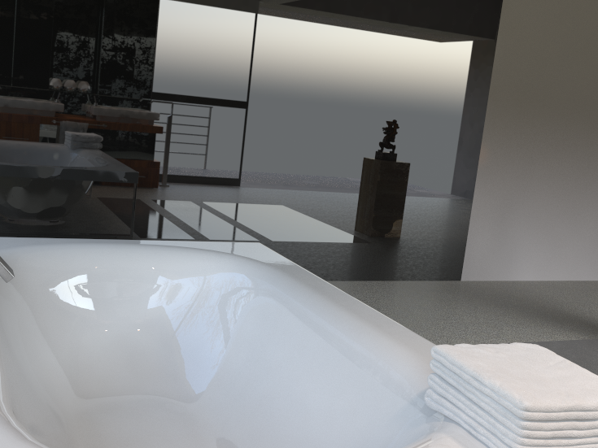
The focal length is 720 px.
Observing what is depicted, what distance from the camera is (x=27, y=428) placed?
1735 mm

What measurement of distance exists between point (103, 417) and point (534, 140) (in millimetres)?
3913

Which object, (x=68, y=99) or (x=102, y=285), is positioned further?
(x=68, y=99)

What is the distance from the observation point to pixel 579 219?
18.4 ft

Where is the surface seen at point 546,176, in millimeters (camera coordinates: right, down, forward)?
(1809, -348, 5389)

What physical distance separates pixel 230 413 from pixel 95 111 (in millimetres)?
2137

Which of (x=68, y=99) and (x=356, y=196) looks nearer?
(x=68, y=99)

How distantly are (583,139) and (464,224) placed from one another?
1.18 meters

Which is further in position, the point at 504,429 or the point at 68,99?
the point at 68,99

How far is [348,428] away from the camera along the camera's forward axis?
77.4 inches

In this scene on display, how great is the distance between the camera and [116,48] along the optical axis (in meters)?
3.88

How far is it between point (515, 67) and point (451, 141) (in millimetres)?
710

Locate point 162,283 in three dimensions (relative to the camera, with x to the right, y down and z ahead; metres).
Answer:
(-0.53, 0.23, 2.80)

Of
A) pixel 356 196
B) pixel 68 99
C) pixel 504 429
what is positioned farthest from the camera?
pixel 356 196

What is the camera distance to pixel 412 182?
193 inches

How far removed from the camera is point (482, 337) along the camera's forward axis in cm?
392

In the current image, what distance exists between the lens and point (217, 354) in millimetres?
2663

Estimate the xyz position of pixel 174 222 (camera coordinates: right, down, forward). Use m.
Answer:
(-0.73, -0.01, 4.22)

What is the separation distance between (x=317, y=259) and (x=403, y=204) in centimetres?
71

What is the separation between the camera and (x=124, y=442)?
88.3 inches

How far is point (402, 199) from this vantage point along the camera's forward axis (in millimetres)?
4883

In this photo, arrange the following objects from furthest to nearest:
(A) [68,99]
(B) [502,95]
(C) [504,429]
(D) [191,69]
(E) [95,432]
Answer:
(B) [502,95] → (D) [191,69] → (A) [68,99] → (E) [95,432] → (C) [504,429]

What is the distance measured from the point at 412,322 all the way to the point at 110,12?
93.2 inches
